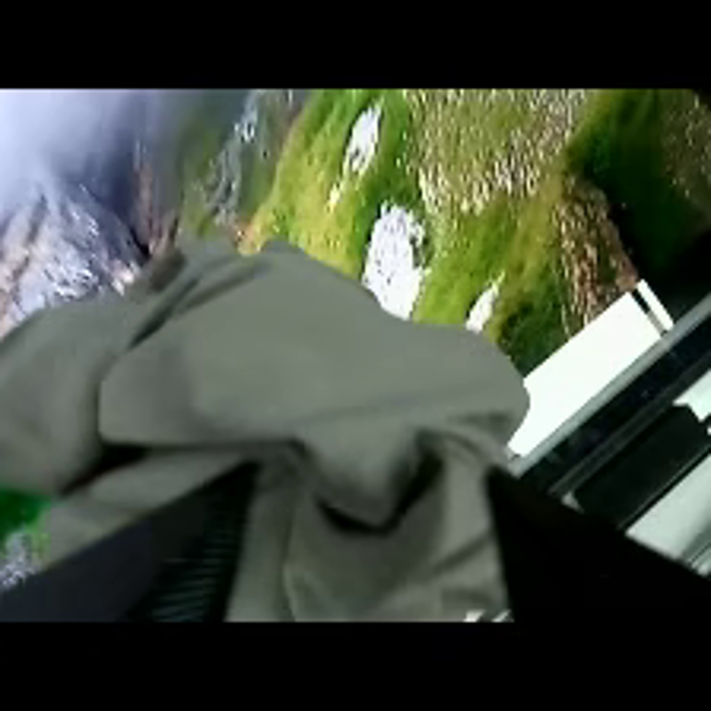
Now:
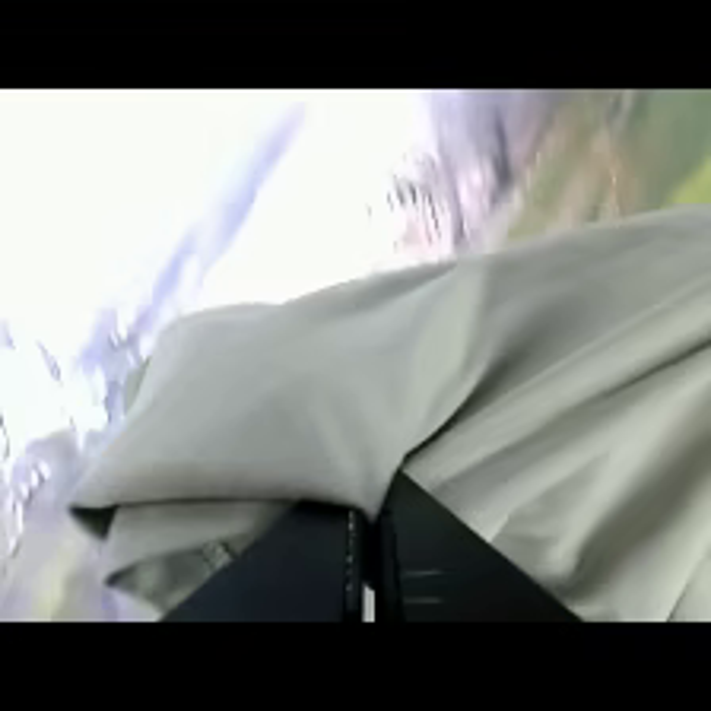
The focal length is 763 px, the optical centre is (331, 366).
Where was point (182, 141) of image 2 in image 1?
out of view
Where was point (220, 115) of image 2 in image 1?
out of view
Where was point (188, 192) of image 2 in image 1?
out of view
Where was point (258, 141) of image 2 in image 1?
out of view
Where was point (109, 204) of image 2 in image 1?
out of view
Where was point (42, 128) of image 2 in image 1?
out of view
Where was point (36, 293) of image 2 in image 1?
out of view
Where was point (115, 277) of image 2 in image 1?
out of view
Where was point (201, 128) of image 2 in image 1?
out of view
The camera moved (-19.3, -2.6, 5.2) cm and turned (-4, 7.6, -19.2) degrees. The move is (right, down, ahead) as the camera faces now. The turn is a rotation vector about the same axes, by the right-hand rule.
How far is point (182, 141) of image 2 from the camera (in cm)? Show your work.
Same point in image 1: out of view, so can't triangulate
Depth by eye ≈ 30.7 cm
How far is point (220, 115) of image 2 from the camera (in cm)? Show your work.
Same point in image 1: out of view, so can't triangulate
Depth by eye ≈ 31.2 cm
